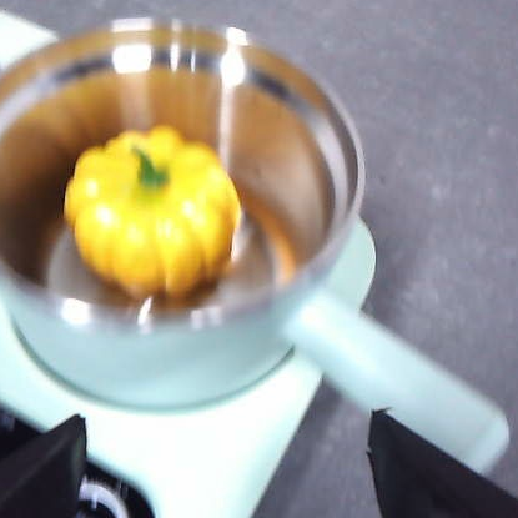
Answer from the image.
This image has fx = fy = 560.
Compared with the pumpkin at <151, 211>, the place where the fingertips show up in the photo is lower.
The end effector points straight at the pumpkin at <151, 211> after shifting 3 centimetres to the left and 2 centimetres up.
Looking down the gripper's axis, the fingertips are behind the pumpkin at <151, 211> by 14 centimetres.
